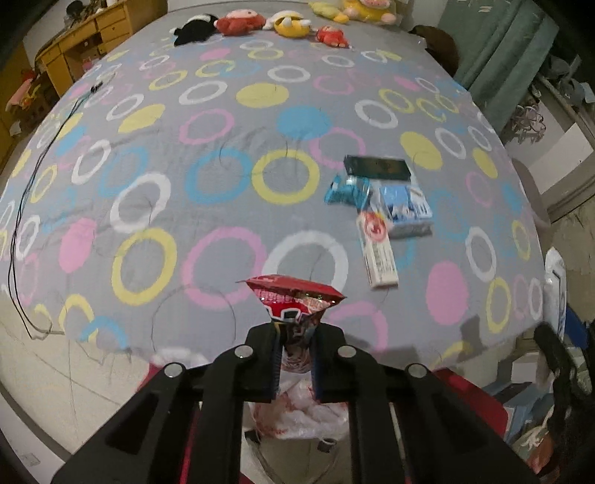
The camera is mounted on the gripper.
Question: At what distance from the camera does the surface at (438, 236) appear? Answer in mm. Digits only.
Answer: 327

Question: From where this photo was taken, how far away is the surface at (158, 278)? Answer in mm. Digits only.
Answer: 249

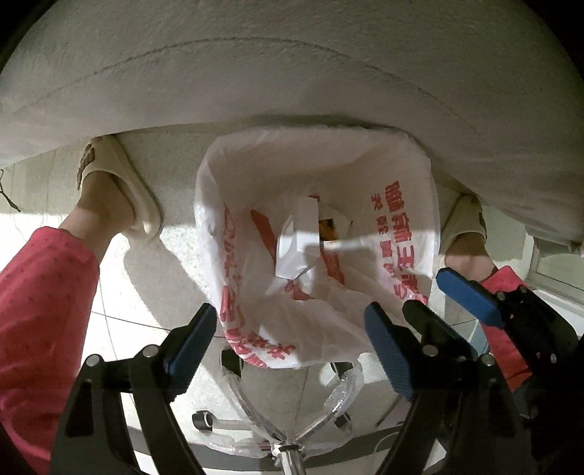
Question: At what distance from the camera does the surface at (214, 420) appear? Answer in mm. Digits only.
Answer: 454

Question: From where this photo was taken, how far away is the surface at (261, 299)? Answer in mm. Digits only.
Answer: 288

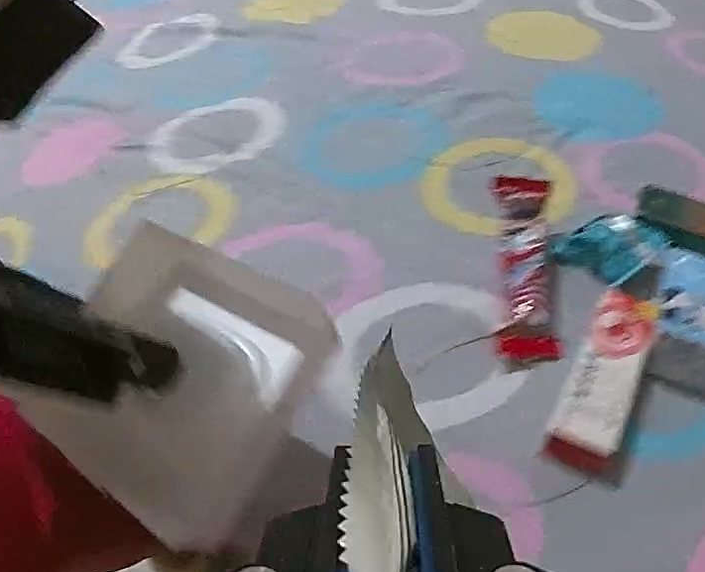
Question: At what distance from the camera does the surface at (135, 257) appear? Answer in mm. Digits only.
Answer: 278

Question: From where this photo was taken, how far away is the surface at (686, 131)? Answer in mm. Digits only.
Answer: 434

